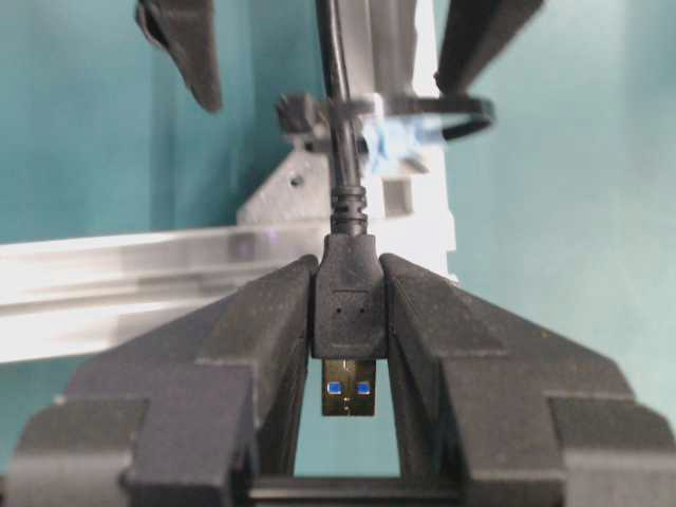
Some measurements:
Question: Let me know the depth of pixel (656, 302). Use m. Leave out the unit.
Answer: 0.234

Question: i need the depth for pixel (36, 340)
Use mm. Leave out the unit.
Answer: 175

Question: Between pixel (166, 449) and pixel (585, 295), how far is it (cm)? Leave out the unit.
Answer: 18.9

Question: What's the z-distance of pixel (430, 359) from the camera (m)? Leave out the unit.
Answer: 0.091

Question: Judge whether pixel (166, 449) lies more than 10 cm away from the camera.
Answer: no

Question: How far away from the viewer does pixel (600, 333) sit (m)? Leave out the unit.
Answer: 0.230

